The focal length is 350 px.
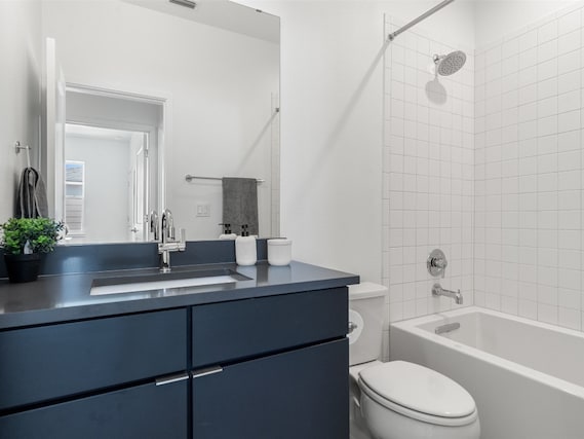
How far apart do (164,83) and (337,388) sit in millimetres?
1370

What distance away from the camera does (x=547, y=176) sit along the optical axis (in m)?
1.95

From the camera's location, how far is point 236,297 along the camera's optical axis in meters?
1.01

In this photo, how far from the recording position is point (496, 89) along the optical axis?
2.24 meters

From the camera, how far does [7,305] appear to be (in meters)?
0.82

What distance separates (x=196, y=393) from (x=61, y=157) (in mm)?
984

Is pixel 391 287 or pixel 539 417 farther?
pixel 391 287

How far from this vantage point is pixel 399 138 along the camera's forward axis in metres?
2.04

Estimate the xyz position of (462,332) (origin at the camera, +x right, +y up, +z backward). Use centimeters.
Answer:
(108, -71, -216)

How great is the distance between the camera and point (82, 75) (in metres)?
1.34

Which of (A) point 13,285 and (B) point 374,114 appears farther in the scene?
(B) point 374,114

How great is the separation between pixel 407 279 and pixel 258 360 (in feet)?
4.28

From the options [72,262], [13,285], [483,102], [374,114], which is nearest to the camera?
[13,285]

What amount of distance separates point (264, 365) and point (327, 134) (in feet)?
4.01

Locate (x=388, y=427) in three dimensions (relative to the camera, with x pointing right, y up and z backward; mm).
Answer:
(351, -751, -1246)

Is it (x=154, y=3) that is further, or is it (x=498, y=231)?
(x=498, y=231)

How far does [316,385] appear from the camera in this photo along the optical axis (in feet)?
3.76

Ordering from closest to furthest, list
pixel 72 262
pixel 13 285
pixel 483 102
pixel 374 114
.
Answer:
pixel 13 285
pixel 72 262
pixel 374 114
pixel 483 102

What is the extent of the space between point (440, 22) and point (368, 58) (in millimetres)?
714

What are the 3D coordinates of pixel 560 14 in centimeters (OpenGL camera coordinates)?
(152, 115, -191)

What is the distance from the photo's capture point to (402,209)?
2.05 m

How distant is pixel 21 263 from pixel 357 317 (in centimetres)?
135

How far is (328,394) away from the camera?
117 cm
